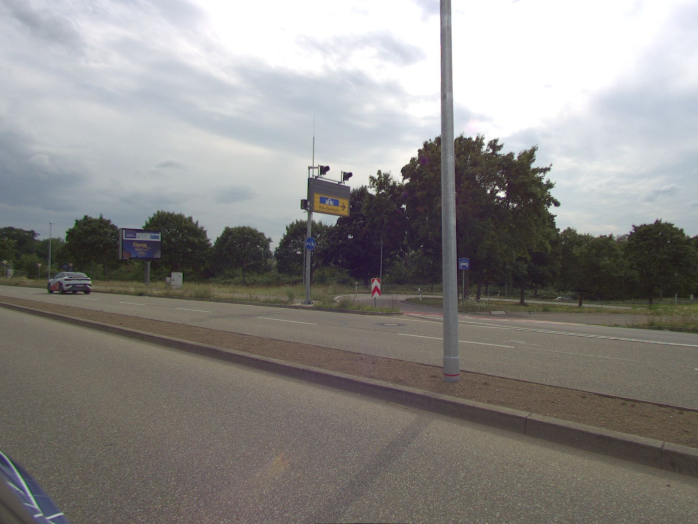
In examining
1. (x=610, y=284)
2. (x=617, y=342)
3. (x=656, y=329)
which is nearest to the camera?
(x=617, y=342)

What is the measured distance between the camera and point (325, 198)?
2058 cm

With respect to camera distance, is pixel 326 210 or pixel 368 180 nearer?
pixel 326 210

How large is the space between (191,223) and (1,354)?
6865 cm

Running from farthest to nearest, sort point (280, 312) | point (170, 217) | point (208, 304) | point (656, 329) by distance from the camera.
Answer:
1. point (170, 217)
2. point (208, 304)
3. point (280, 312)
4. point (656, 329)

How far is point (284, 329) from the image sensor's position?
41.2 feet

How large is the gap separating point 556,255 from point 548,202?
30.5 metres

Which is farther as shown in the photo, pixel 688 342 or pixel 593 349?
pixel 688 342

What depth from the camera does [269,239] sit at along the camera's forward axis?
7677 centimetres

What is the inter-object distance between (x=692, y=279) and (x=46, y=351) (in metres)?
78.2

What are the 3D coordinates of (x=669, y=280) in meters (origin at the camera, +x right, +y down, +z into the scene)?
(43.99, 2.49, 58.11)

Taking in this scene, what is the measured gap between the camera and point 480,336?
11.3 meters

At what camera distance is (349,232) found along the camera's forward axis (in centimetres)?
6031

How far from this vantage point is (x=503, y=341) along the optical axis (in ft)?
33.7

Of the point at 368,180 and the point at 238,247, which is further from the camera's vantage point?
the point at 238,247

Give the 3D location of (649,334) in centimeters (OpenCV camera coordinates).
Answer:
(908, 212, 1283)

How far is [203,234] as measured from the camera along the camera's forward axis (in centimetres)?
7547

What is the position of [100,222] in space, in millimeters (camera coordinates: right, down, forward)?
(-41176, -6469, 73778)

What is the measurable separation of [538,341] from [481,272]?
3873 centimetres

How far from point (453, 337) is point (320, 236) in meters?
69.9

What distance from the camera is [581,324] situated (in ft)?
57.5

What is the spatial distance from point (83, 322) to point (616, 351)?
539 inches

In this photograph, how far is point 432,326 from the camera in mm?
13867
